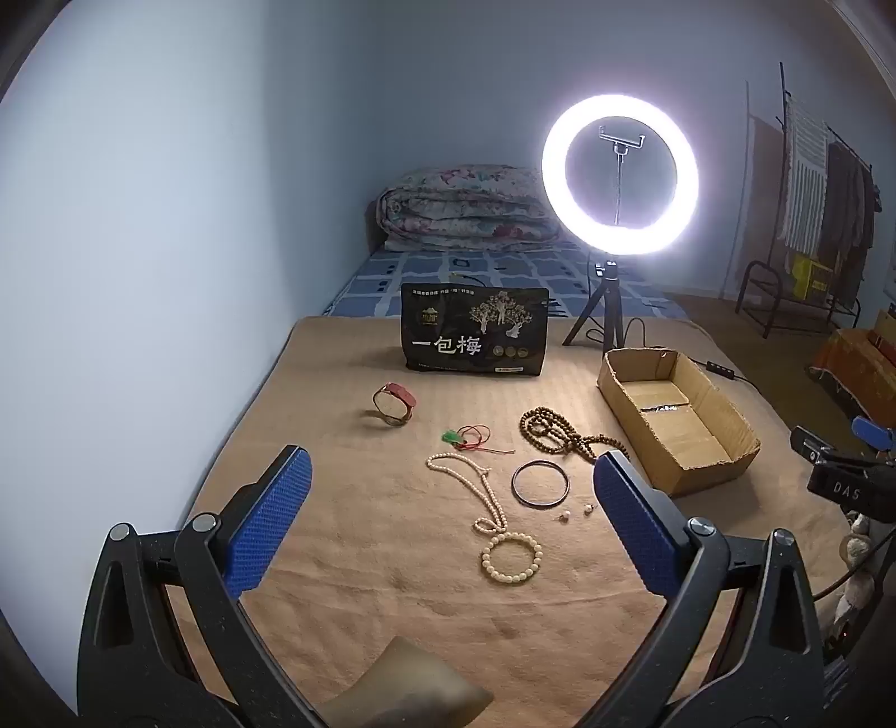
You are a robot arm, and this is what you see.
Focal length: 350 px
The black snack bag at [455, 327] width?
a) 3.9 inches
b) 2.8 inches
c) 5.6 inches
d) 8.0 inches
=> c) 5.6 inches
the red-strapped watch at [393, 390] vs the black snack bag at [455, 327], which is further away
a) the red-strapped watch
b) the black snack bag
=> b) the black snack bag
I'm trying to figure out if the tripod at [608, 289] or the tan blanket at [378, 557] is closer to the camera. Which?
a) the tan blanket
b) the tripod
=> a) the tan blanket
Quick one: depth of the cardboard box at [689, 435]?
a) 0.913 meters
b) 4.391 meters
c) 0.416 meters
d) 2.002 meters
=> c) 0.416 meters
